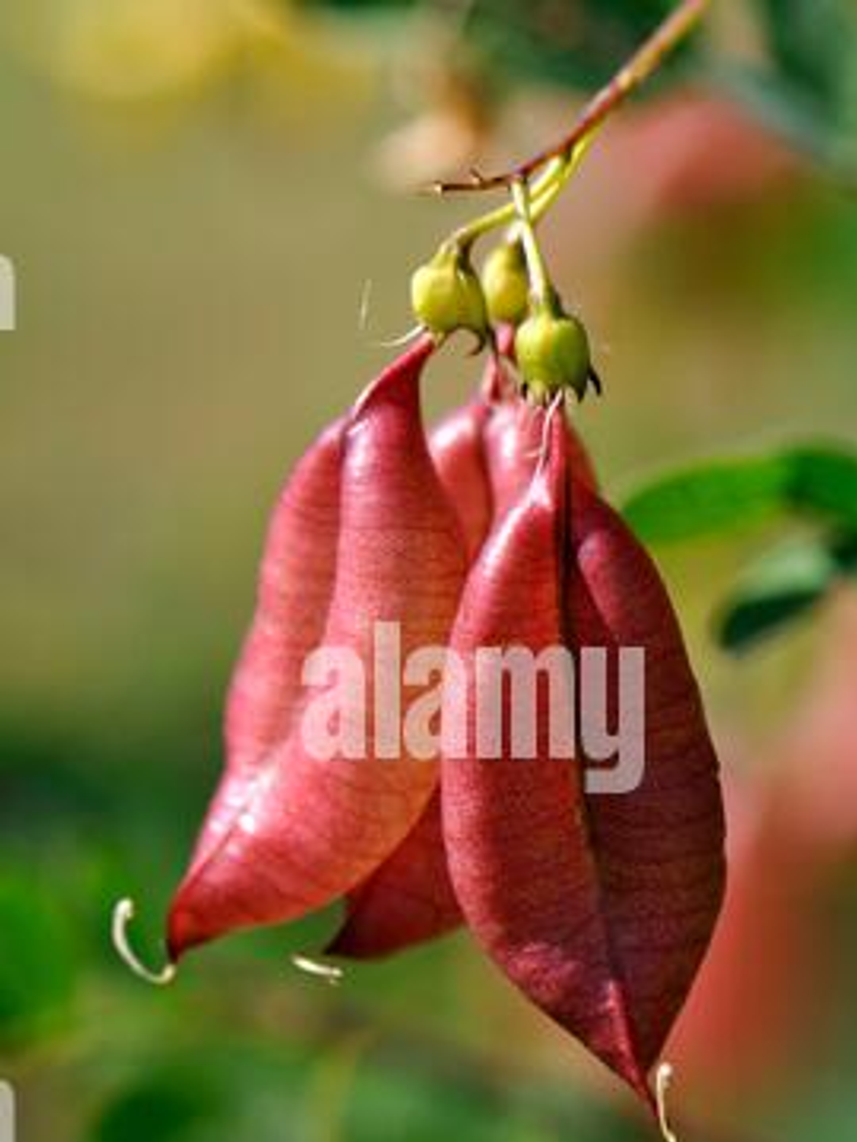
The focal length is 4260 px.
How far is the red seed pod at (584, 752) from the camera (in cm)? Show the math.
Endpoints: (567, 419), (567, 1034)
True size ≈ 4.7 cm
Apparent size = 1034 - 419 = 615 px
Depth = focal length · true size / apparent size = 4260 · 4.7 / 615 = 32.6 cm
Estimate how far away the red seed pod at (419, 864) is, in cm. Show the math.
Endpoints: (486, 409), (362, 960)
True size ≈ 4.7 cm
Apparent size = √((486 - 362)² + (960 - 409)²) = 565 px
Depth = focal length · true size / apparent size = 4260 · 4.7 / 565 = 35.4 cm
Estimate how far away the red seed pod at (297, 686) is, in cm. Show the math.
Endpoints: (426, 342), (273, 925)
True size ≈ 4.8 cm
Apparent size = √((426 - 273)² + (925 - 342)²) = 603 px
Depth = focal length · true size / apparent size = 4260 · 4.8 / 603 = 33.9 cm
